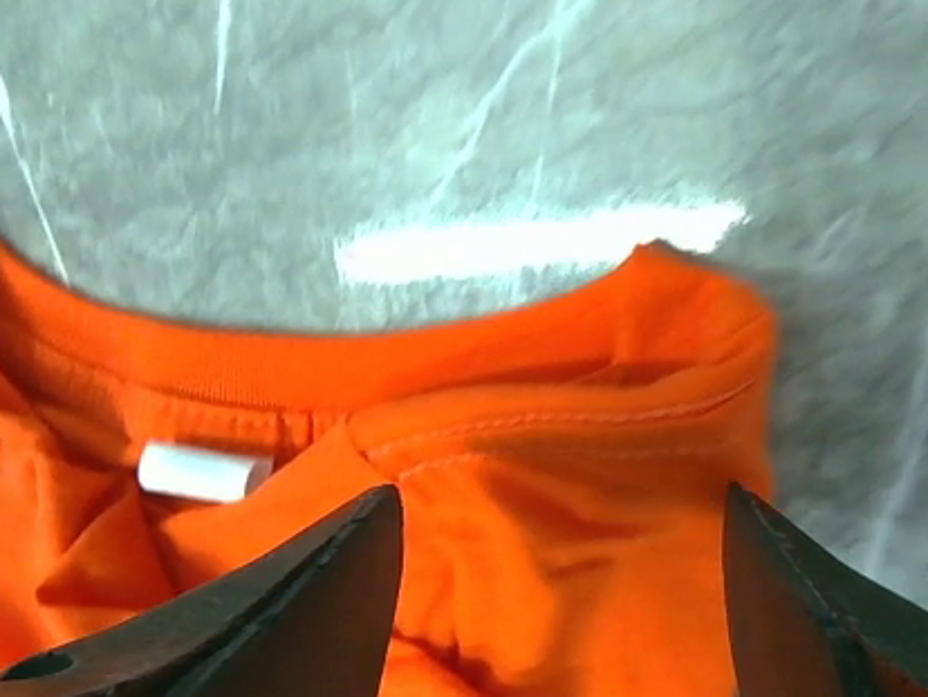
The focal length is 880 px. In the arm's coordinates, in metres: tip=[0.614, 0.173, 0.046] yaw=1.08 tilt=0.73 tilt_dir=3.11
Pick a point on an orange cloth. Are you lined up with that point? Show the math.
Orange cloth: at (563, 440)
Where the gripper would land if lowered vertically: (577, 490)
Error right in the image ≈ -0.002 m
Error up in the image ≈ 0.010 m
Image right, in the arm's axes = (cos(yaw), sin(yaw)) = (cos(1.08), sin(1.08)) = (0.471, 0.882)
Image up, in the arm's axes = (-sin(yaw), cos(yaw)) = (-0.882, 0.471)
Move = error right × image right + error up × image up = -0.002 × (0.471, 0.882) + 0.010 × (-0.882, 0.471) = (-0.010, 0.003) m
Target = tip + move = (0.614, 0.173) + (-0.010, 0.003) = (0.604, 0.176) m
Length of the move = √((-0.010)² + 0.003²) = 0.010 m
Lined up (within 0.02 m)? 0.010 < 0.02, so yes
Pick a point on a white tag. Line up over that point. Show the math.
White tag: at (175, 469)
Where the gripper would land if lowered vertically: (577, 490)
Error right in the image ≈ -0.094 m
Error up in the image ≈ -0.006 m (measured in the arm's xy plane; from this camera angle, the point appears above the landing spot)
Image right, in the arm's axes = (cos(yaw), sin(yaw)) = (cos(1.08), sin(1.08)) = (0.471, 0.882)
Image up, in the arm's axes = (-sin(yaw), cos(yaw)) = (-0.882, 0.471)
Move = error right × image right + error up × image up = -0.094 × (0.471, 0.882) + (-0.006) × (-0.882, 0.471) = (-0.039, -0.086) m
Target = tip + move = (0.614, 0.173) + (-0.039, -0.086) = (0.575, 0.087) m
Length of the move = √((-0.039)² + (-0.086)²) = 0.094 m
Lined up before moving (within 0.02 m)? 0.094 ≥ 0.02, so no
